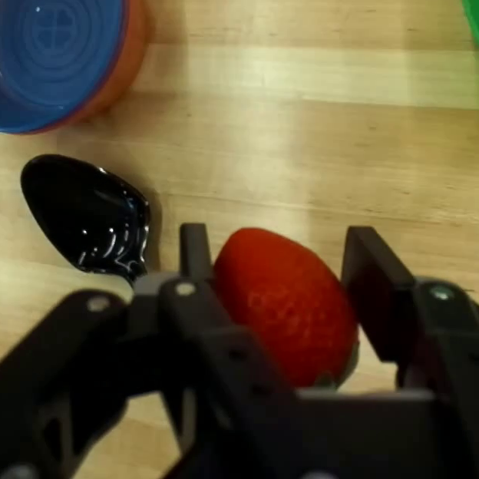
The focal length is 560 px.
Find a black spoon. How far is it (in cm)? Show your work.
Location: (83, 214)
Edges: (25, 200), (148, 234)
Size in the image = √((148 - 25)² + (234 - 200)²) = 128 px
Real size ≈ 6.7 cm
Depth = focal length × real size / size in the image = 560 × 6.7 / 128 = 29.3 cm
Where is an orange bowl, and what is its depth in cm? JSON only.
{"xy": [131, 57], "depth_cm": 28.6}
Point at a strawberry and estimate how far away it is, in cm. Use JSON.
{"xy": [283, 304], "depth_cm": 14.3}
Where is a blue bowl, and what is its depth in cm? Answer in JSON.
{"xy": [27, 26], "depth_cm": 31.4}
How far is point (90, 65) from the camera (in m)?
0.30
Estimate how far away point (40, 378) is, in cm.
9.4
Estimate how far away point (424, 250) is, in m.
0.27
